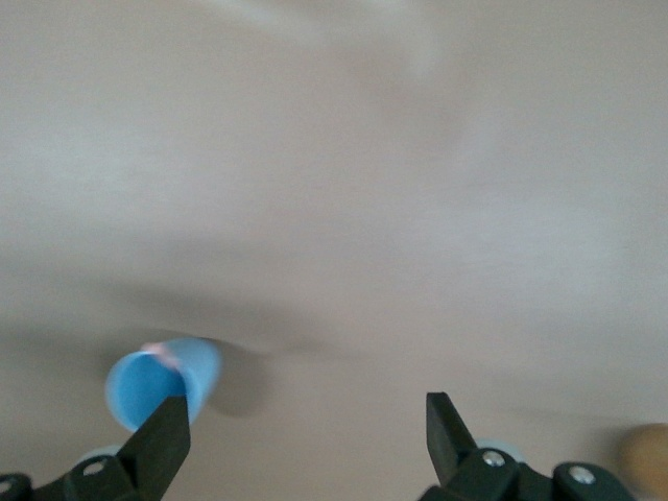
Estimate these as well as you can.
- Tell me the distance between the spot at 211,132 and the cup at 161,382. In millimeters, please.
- Taking depth into account, the spot at 211,132 and the cup at 161,382 are 278mm apart.
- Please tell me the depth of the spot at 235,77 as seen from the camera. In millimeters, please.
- In this image, the depth of the spot at 235,77 is roughly 446mm.
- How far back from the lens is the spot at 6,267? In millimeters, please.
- The spot at 6,267 sits 466mm from the camera.
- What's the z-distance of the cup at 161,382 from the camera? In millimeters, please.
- The cup at 161,382 is at a depth of 429mm.
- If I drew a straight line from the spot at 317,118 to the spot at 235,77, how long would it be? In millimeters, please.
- The 3D distance between the spot at 317,118 and the spot at 235,77 comes to 103mm.
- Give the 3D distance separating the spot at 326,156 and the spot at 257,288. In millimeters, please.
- The spot at 326,156 and the spot at 257,288 sit about 167mm from each other.
